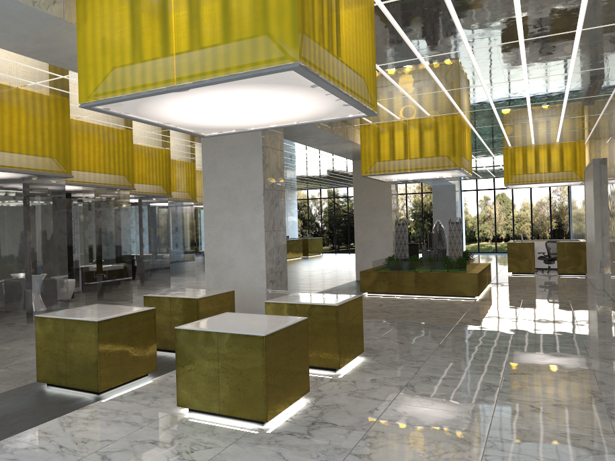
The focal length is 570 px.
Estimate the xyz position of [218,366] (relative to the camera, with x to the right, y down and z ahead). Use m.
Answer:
(-1.11, 1.72, 7.22)

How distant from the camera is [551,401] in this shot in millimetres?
8855

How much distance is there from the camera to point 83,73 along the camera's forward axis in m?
7.16

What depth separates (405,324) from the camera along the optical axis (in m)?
15.1

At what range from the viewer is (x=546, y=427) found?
7747 millimetres

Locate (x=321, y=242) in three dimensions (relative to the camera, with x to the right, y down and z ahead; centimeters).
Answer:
(108, 102, 5188)

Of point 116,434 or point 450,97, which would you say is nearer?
point 116,434

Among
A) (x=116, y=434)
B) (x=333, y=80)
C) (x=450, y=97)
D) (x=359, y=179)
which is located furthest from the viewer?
(x=359, y=179)

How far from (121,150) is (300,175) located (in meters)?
21.7

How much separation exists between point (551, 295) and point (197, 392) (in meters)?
16.8

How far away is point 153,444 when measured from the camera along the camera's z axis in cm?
632

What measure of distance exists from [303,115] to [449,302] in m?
12.0

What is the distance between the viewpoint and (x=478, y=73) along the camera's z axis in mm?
15009

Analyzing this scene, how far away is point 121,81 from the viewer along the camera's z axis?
22.8 ft

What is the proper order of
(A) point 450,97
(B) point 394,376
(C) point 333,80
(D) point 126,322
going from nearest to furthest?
(C) point 333,80 → (D) point 126,322 → (B) point 394,376 → (A) point 450,97

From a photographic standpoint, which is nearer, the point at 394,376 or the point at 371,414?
the point at 371,414

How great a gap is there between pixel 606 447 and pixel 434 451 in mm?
1836

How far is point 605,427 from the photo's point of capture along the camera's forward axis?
785cm

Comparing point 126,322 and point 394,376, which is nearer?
point 126,322

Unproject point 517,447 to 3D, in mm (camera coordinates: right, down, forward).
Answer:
(2169, 2343, 7001)

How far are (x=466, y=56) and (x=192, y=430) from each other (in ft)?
32.3

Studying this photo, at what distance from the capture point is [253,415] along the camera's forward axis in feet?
23.2

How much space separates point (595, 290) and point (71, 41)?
2034 cm
